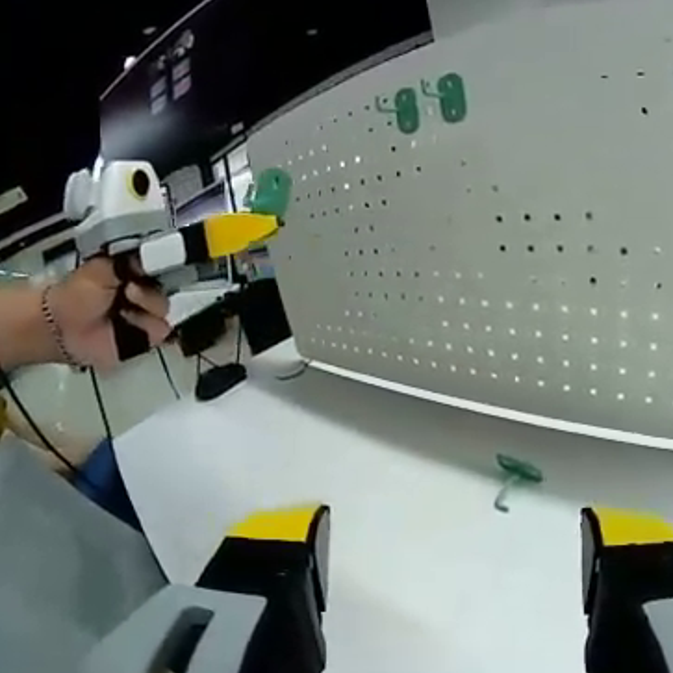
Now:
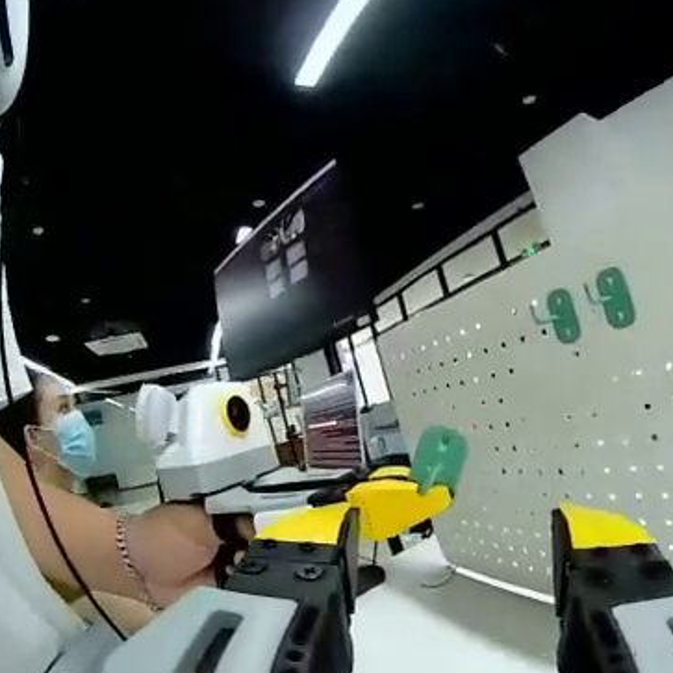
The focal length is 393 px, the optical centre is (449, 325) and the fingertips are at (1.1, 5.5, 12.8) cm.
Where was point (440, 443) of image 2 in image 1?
[274, 182]
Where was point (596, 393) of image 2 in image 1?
[427, 180]
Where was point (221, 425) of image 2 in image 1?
[127, 193]
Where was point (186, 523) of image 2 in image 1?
[95, 271]
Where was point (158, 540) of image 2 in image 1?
[74, 293]
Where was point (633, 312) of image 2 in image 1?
[464, 109]
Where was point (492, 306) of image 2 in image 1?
[348, 101]
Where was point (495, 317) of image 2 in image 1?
[349, 110]
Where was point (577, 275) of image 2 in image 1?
[423, 77]
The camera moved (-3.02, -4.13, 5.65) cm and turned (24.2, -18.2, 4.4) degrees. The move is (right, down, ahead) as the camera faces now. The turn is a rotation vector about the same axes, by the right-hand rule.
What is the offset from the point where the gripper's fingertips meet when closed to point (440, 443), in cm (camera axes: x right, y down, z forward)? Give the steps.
Match in image 1: (274, 182)
Lens distortion: too large to triangulate
Estimated depth ≈ 18.6 cm
Right of the camera ≈ -0.4 cm
Down from the camera ≈ 5.8 cm
Offset = (right, down, depth) - fingertips = (-0.4, 5.8, 18.6) - (1.1, 5.5, 12.8) = (-1.5, 0.3, 5.8) cm
Is that point where the fingertips would close? no
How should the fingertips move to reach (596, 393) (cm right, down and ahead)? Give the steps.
Match in image 1: (427, 180)
Lens distortion: too large to triangulate
Estimated depth ≈ 29.9 cm
Right of the camera ≈ 11.9 cm
Down from the camera ≈ 5.5 cm
Offset = (right, down, depth) - fingertips = (11.9, 5.5, 29.9) - (1.1, 5.5, 12.8) = (10.8, 0.0, 17.1) cm
Is that point where the fingertips would close? no
